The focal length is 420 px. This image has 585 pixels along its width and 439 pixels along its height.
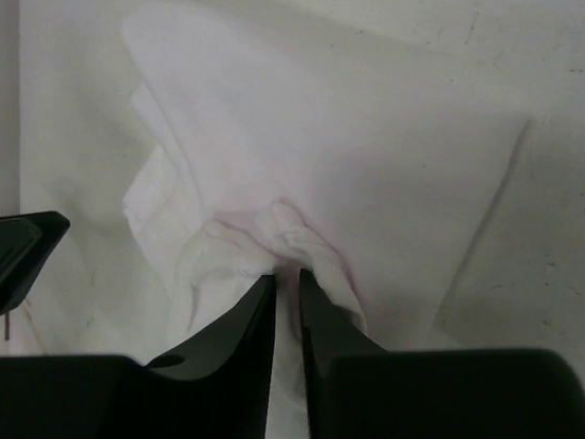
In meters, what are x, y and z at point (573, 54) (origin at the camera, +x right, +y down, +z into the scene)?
(0.067, -0.039, 0.097)

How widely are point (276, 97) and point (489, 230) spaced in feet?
0.278

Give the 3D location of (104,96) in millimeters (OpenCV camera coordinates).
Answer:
(-142, -92, 315)

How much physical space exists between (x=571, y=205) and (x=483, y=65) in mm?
44

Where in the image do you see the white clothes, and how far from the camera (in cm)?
(362,146), 13.6 cm

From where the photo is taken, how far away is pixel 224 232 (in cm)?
16.7

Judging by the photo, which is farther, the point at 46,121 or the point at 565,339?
the point at 46,121

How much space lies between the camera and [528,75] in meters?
0.105

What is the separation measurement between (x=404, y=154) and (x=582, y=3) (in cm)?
5.6

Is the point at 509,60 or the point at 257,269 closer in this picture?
the point at 509,60

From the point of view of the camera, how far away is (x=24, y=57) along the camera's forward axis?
1.601ft

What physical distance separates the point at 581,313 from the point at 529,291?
1.2cm

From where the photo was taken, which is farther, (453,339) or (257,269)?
(257,269)

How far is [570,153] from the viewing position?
0.099 meters

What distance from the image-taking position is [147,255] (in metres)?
0.228

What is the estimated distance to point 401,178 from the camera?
129 mm

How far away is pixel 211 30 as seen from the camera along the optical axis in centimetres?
16.1

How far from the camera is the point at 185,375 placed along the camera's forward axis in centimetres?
6.3
